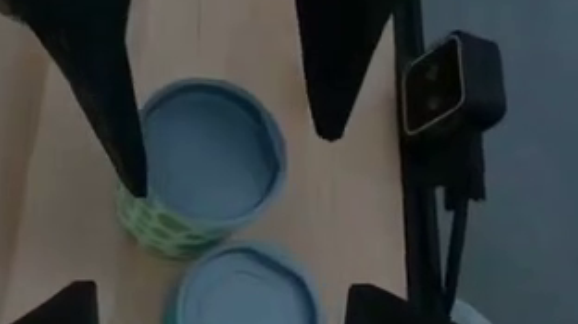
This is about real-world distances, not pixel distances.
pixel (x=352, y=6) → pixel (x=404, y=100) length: 14cm.
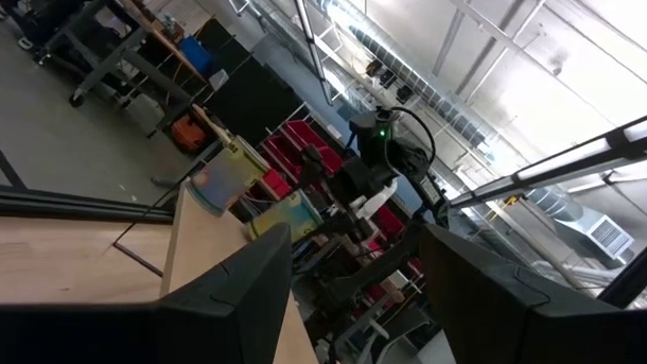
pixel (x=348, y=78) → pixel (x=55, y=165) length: 378cm.
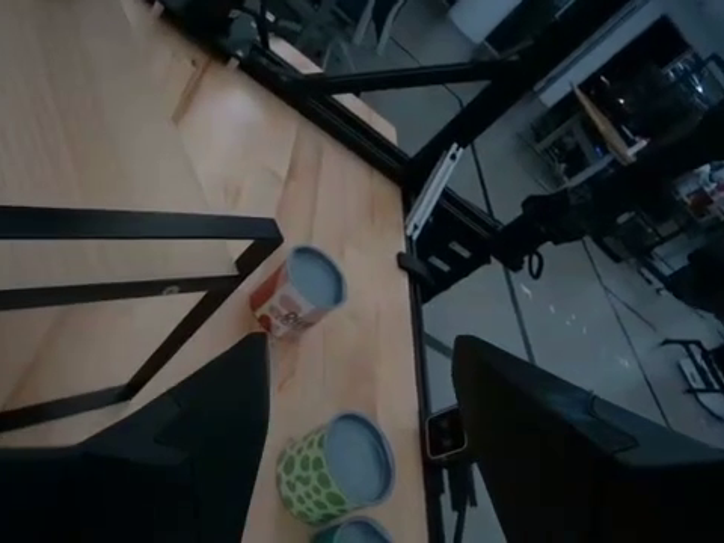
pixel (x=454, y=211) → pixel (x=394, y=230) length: 18cm.
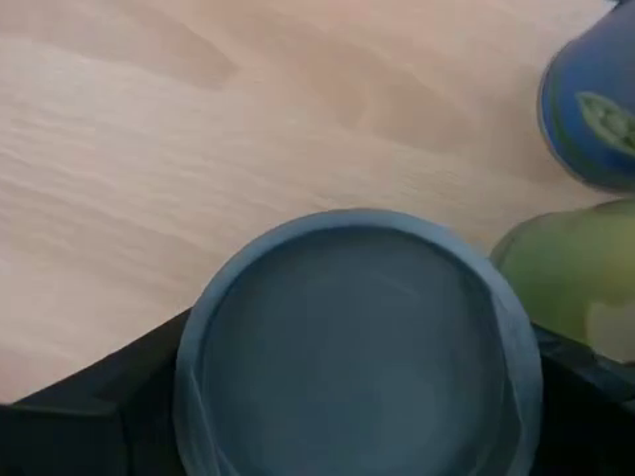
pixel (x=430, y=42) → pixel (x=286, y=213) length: 9cm.
